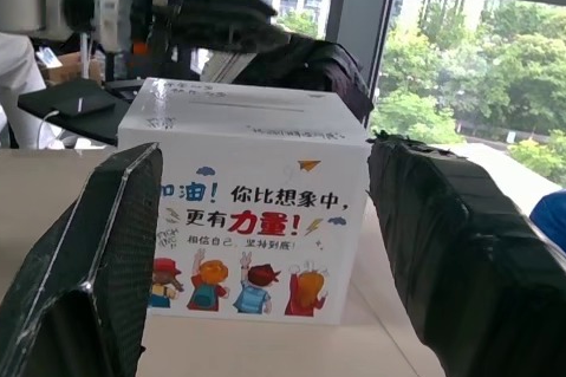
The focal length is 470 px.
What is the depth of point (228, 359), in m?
0.307
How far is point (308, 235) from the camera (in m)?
0.307
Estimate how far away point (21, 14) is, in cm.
29.2
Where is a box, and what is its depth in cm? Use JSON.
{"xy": [264, 199], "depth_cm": 30.4}
